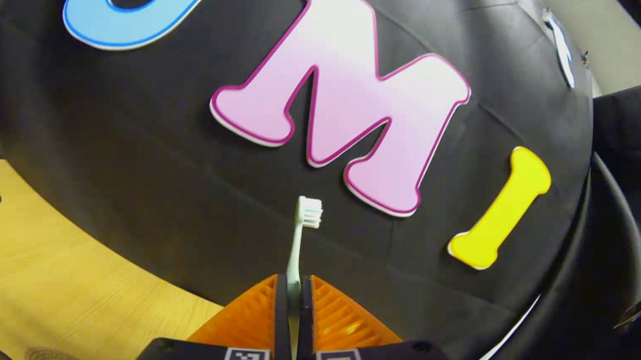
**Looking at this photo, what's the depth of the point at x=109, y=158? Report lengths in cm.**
About 29.8 cm.

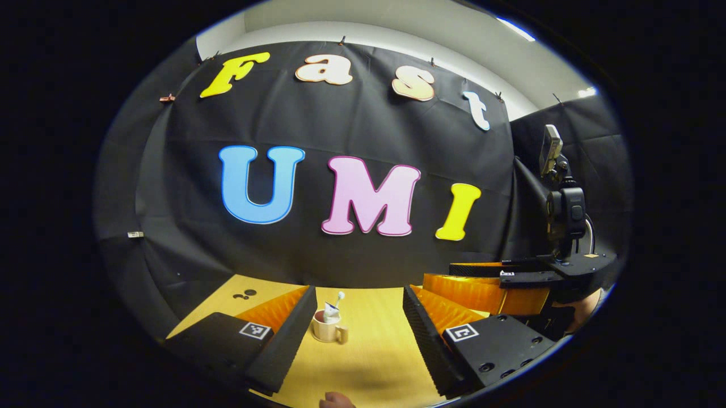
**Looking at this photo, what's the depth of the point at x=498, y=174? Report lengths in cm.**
About 75.4 cm.

